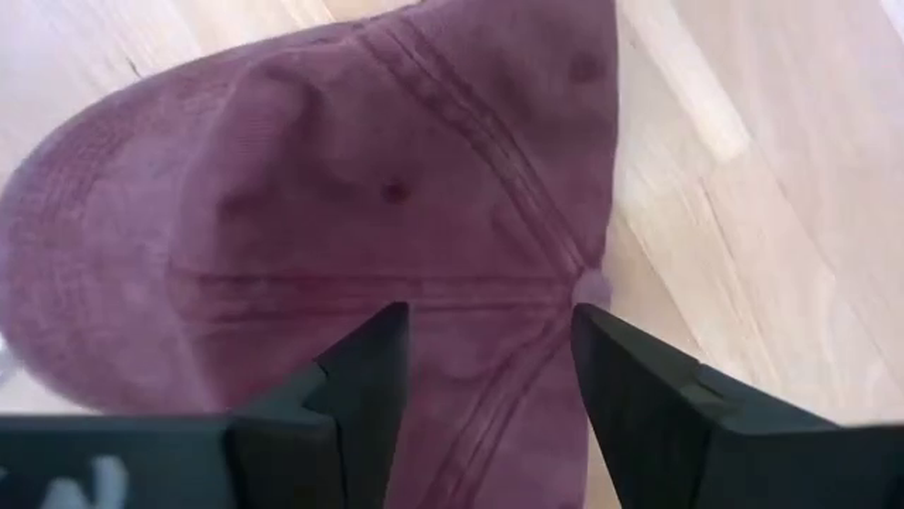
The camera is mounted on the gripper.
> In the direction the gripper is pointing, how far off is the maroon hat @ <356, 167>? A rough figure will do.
5 cm
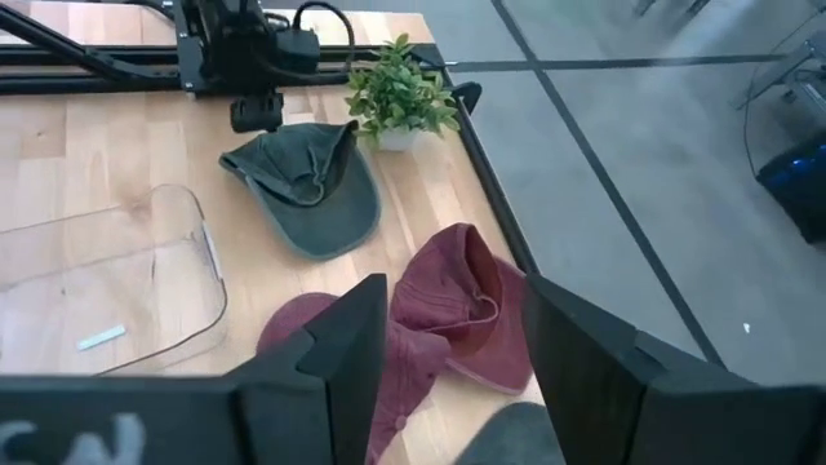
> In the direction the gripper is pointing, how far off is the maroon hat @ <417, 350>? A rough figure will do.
29 cm
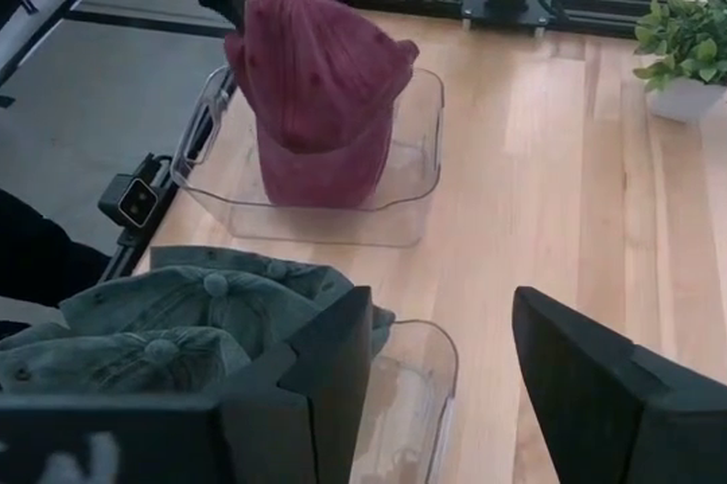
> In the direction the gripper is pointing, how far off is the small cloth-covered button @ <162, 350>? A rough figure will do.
11 cm
